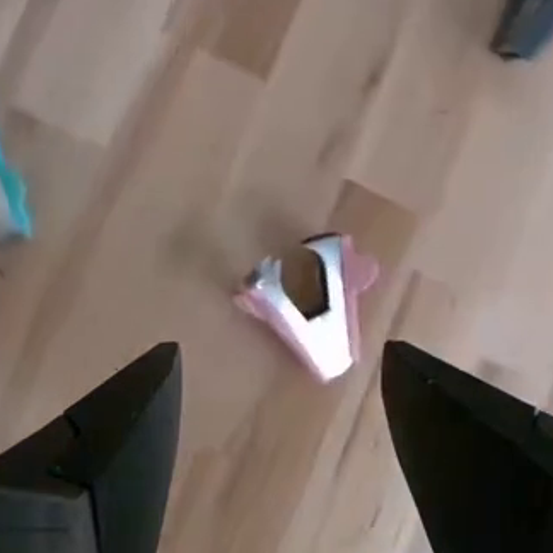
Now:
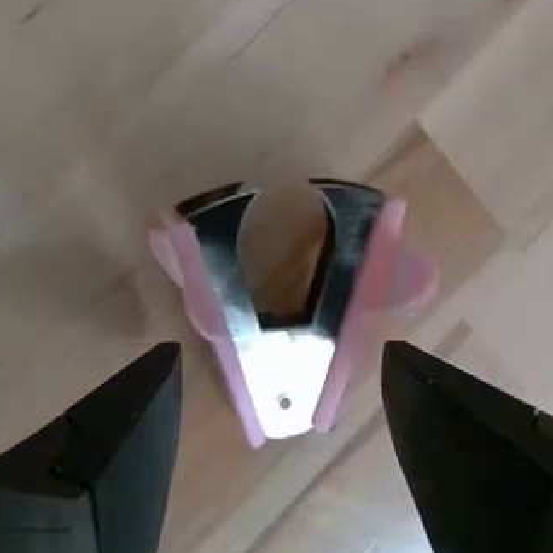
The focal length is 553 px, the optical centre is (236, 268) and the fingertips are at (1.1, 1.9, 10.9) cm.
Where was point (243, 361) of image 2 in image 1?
[305, 339]
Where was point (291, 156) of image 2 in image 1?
[287, 227]
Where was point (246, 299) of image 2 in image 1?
[294, 309]
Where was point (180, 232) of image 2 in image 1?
[252, 291]
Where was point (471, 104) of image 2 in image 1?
[371, 155]
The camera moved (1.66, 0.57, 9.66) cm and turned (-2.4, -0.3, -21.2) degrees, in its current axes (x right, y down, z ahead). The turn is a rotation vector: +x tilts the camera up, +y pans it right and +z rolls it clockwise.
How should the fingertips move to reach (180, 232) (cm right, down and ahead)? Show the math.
Same point in image 1: (252, 291)
Lens distortion: small
With the camera's turn undone = (252, 291) rotated by (2.4, 0.3, 21.2) degrees = (250, 273)
Shift in x = 250 - 180 = 70 px
Pixels from centre = 250 - 236 = 14 px
Depth = (focal length * move right - pixels from centre * move ahead) / shift = (553 * 1.66 - 14 * 9.66) / 70 = (917.98 - 135.24) / 70 = 782.74 / 70 = 11.2 cm
Right of the camera = (x - centre x) * depth / focal length = (180 - 236) * 11.2 / 553 = -1.1 cm
Down from the camera = (y - centre y) * depth / focal length = (232 - 268) * 11.2 / 553 = -0.7 cm
Offset = (right, down, depth) - fingertips = (-1.1, -0.7, 11.2) - (1.1, 1.9, 10.9) = (-2.2, -2.6, 0.3) cm
Between the fingers? no
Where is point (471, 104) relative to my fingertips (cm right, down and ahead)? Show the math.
Same point in image 1: (371, 155)
Lens distortion: small
With the camera's turn undone = (371, 155) rotated by (2.4, 0.3, 21.2) degrees = (411, 189)
Shift in y = 189 - 104 = 85 px
Pixels from centre = 189 - 268 = -79 px
Depth = (focal length * move down - pixels from centre * move ahead) / shift = (553 * 0.57 - (-79) * 9.66) / 85 = (315.21 - (-763.14)) / 85 = 1078.35 / 85 = 12.7 cm
Right of the camera = (x - centre x) * depth / focal length = (471 - 236) * 12.7 / 553 = 5.4 cm
Down from the camera = (y - centre y) * depth / focal length = (104 - 268) * 12.7 / 553 = -3.8 cm
Offset = (right, down, depth) - fingertips = (5.4, -3.8, 12.7) - (1.1, 1.9, 10.9) = (4.3, -5.7, 1.8) cm
Between the fingers? no
